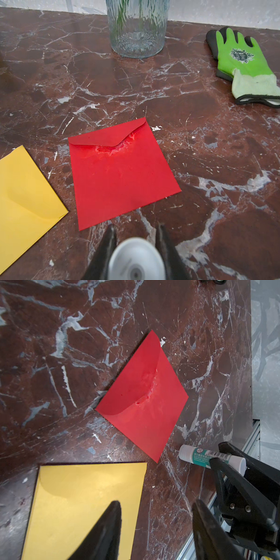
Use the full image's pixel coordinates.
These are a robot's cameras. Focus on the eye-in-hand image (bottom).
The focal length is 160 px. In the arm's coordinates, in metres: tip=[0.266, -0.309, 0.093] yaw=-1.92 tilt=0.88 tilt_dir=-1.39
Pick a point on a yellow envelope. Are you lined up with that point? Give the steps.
Yellow envelope: pixel (84, 497)
Going straight down, the gripper lands at: (96, 471)
Error right in the image ≈ -0.012 m
Error up in the image ≈ -0.019 m
Image right, in the arm's axes = (cos(yaw), sin(yaw)) = (cos(-1.92), sin(-1.92)) = (-0.342, -0.940)
Image up, in the arm's axes = (-sin(yaw), cos(yaw)) = (0.940, -0.342)
Move = error right × image right + error up × image up = -0.012 × (-0.342, -0.940) + (-0.019) × (0.940, -0.342) = (-0.014, 0.018) m
Target = tip + move = (0.266, -0.309) + (-0.014, 0.018) = (0.252, -0.291) m
Distance to move = √((-0.014)² + 0.018²) = 0.023 m
Lined up (within 0.02 m)? 0.023 ≥ 0.02, so no
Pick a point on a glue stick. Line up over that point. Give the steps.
Glue stick: pixel (197, 454)
Going straight down, the gripper lands at: (96, 471)
Error right in the image ≈ 0.134 m
Error up in the image ≈ -0.006 m, after correcting for the viewing angle (in raw pixels, the point is above the landing spot)
Image right, in the arm's axes = (cos(yaw), sin(yaw)) = (cos(-1.92), sin(-1.92)) = (-0.342, -0.940)
Image up, in the arm's axes = (-sin(yaw), cos(yaw)) = (0.940, -0.342)
Move = error right × image right + error up × image up = 0.134 × (-0.342, -0.940) + (-0.006) × (0.940, -0.342) = (-0.051, -0.124) m
Target = tip + move = (0.266, -0.309) + (-0.051, -0.124) = (0.215, -0.433) m
Distance to move = √((-0.051)² + (-0.124)²) = 0.134 m
Lined up before the move (within 0.02 m)? 0.134 ≥ 0.02, so no
